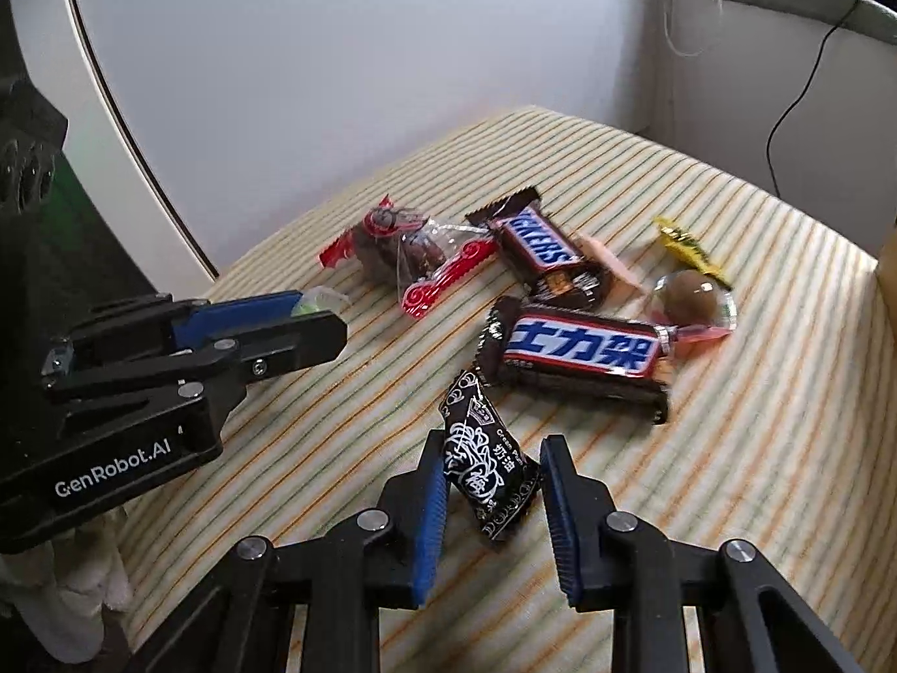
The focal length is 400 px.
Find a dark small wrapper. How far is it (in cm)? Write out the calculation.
Location: (555, 273)
Endpoints: (515, 275), (563, 233)
Apparent size = √((563 - 515)² + (275 - 233)²) = 64 px
True size ≈ 2.9 cm
Distance = focal length × true size / apparent size = 400 × 2.9 / 64 = 18.1 cm
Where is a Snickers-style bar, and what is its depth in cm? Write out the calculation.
Location: (530, 344)
Endpoints: (570, 392), (588, 314)
Apparent size = √((588 - 570)² + (392 - 314)²) = 80 px
True size ≈ 3.0 cm
Distance = focal length × true size / apparent size = 400 × 3.0 / 80 = 15.0 cm
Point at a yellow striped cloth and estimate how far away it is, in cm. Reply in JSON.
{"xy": [784, 442], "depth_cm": 12.2}
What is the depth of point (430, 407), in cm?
15.2
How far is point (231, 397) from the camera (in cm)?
9.3
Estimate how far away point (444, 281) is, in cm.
17.9
